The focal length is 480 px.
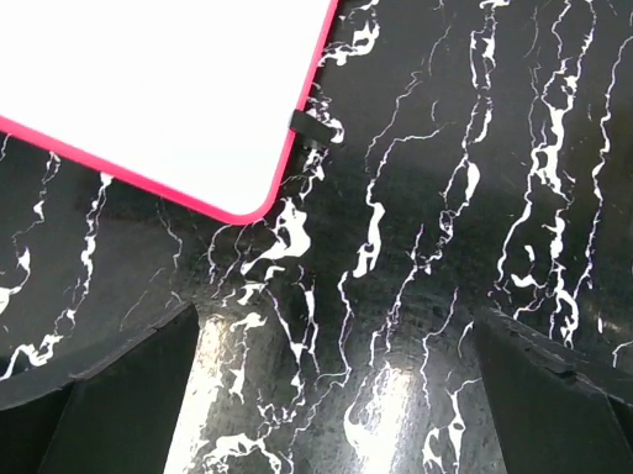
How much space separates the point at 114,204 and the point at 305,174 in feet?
0.415

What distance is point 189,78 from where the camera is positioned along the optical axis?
26.4 cm

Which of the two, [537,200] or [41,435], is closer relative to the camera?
[41,435]

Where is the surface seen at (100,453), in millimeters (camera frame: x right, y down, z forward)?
(-41, 41, 91)

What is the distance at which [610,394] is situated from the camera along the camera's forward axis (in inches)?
3.13

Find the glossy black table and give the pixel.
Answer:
[439,205]

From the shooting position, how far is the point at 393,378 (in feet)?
1.006

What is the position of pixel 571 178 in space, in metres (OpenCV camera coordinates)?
(0.182, -0.042, 0.333)

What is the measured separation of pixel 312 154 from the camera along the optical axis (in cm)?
33.1

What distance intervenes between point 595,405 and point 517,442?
0.130ft

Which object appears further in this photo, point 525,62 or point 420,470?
point 525,62

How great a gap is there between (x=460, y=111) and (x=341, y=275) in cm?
14.5

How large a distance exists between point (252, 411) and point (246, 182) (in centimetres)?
14.3

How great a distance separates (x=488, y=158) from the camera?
1.096 feet

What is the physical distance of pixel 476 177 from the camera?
13.05 inches

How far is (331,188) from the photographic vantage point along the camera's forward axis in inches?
12.89

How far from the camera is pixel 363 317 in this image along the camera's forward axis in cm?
31.3

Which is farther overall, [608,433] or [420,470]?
[420,470]
